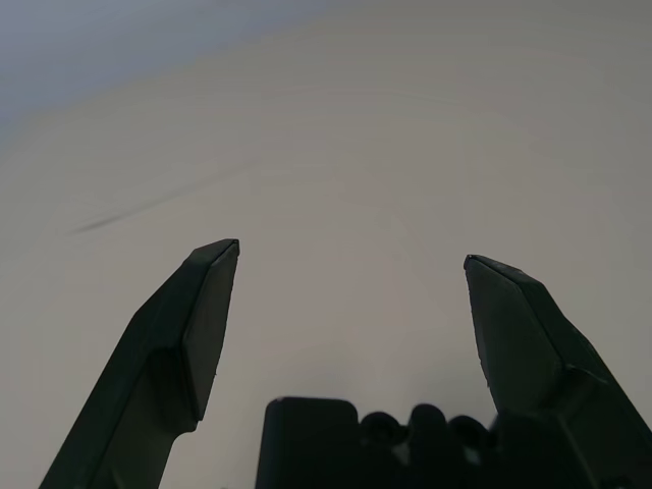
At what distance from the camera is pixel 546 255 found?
0.222m

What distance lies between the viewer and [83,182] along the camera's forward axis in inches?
18.78

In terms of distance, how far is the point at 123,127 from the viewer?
580 millimetres

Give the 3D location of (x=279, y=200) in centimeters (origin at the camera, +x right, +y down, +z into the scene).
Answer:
(-3.8, -3.8, 33.4)

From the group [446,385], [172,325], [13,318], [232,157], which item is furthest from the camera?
[232,157]

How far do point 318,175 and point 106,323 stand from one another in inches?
7.78

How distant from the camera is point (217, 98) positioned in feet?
1.862

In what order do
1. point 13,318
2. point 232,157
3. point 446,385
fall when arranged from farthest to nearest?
point 232,157
point 13,318
point 446,385

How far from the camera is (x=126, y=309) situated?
0.934 feet

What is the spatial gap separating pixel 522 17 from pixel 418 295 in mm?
441

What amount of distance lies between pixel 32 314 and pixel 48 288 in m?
0.027

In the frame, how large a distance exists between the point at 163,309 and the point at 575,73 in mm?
408

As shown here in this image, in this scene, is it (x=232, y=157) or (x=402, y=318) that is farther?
(x=232, y=157)

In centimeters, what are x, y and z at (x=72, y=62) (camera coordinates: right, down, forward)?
(-43.1, -31.4, 68.0)

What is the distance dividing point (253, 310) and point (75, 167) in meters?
0.413

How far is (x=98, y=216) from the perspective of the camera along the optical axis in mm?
403

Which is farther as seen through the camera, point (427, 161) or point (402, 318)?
point (427, 161)

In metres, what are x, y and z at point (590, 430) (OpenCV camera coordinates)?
(0.048, 0.034, 0.073)

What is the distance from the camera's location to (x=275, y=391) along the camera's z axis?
0.206 metres

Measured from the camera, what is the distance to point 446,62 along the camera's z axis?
0.445m

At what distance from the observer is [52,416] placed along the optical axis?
231 mm

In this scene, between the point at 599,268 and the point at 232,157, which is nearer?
the point at 599,268

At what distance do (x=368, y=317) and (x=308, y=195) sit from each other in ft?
0.451
